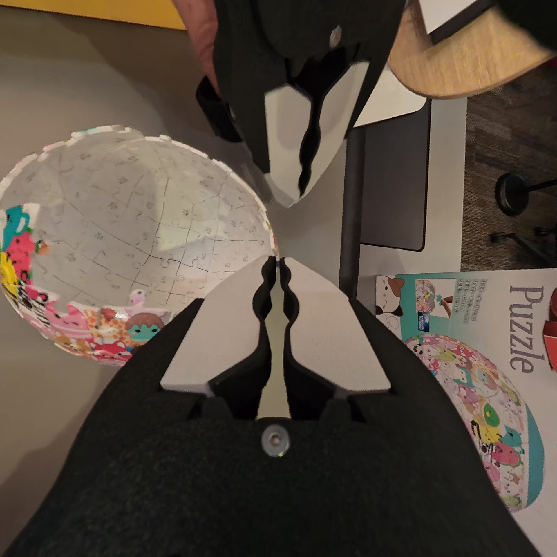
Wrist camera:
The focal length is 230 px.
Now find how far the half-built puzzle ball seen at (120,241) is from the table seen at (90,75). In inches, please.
6.7 inches.
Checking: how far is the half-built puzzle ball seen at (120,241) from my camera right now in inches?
5.0 inches.
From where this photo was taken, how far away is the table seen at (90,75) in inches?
7.5 inches.
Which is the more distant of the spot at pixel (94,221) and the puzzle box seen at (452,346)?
The puzzle box seen at (452,346).
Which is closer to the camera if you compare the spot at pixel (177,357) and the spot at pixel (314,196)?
The spot at pixel (177,357).
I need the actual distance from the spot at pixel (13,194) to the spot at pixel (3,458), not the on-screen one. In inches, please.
8.2 inches.
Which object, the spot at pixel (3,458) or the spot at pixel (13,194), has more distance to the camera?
The spot at pixel (3,458).
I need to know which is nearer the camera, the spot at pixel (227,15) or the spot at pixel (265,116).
The spot at pixel (227,15).
